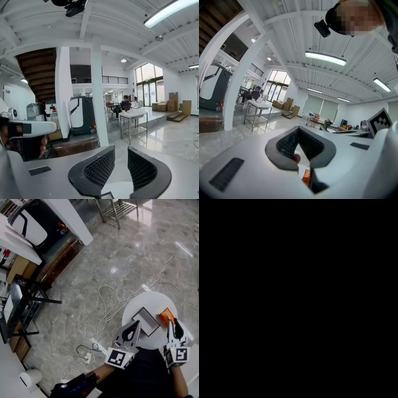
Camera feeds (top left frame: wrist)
how far away is the shiny floor located at (175, 130) from the surface at (188, 99)
A rough figure will do.
Answer:
3.0 meters
Which is closer to where the photo was taken from, the surface at (171, 73) or the surface at (135, 111)?
Answer:
The surface at (135, 111)
Please tell me the depth of the shiny floor located at (175, 130) as seen from the camera. A rough figure will do.
Answer:
1.5 meters
At what distance from the camera does the surface at (109, 44) appear? A rough figure will do.
Answer:
1.8 meters
Say the depth of the surface at (140, 74). A rough figure will do.
Answer:
6.0 meters
does the surface at (188, 99) sit closer to the lens than the surface at (89, 78) does
Answer:
Yes
Compute the norm of the vector from the surface at (89, 78) to the surface at (140, 74). A rough figure will do.
Answer:
4.7 meters
How far into the scene is the surface at (114, 85), counting from the camera? A rough figure will do.
Answer:
7.0 meters
